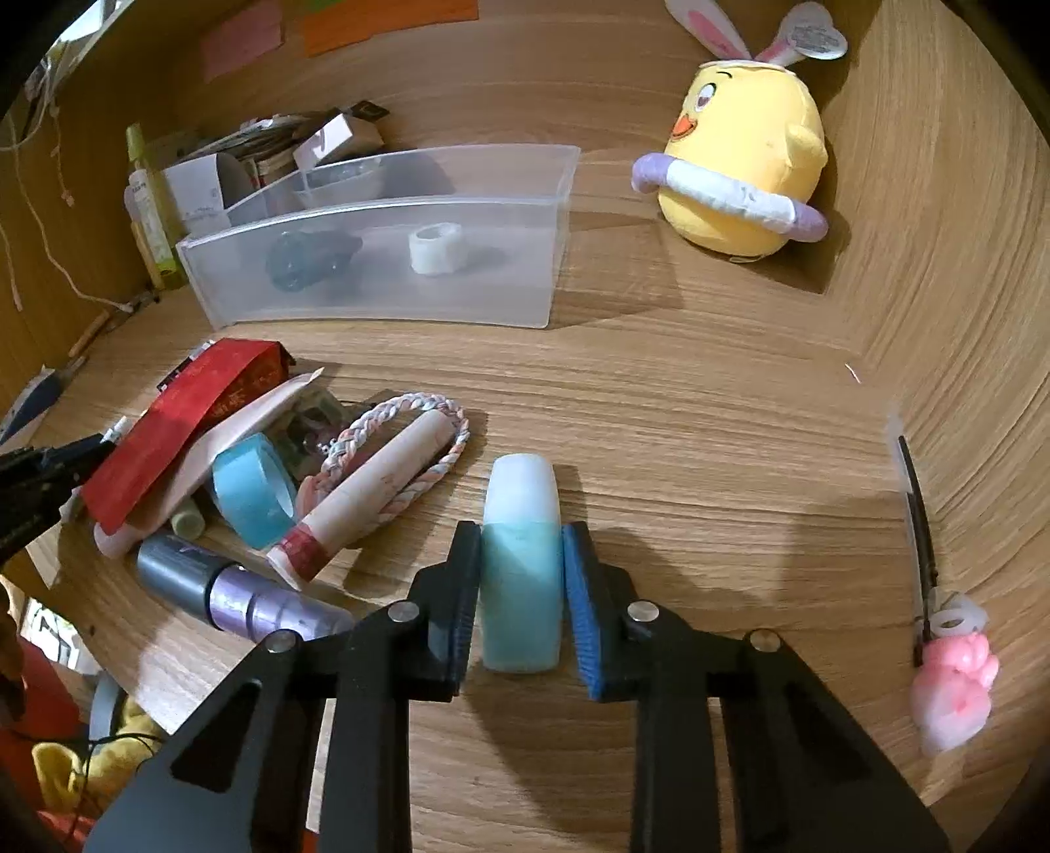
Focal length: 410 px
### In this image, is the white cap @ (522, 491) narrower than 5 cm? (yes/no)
yes

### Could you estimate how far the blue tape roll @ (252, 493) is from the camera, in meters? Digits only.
0.11

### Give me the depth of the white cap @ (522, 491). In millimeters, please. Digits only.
121

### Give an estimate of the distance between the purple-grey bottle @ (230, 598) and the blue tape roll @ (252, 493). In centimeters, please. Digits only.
3

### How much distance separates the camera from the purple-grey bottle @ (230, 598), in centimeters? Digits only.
9

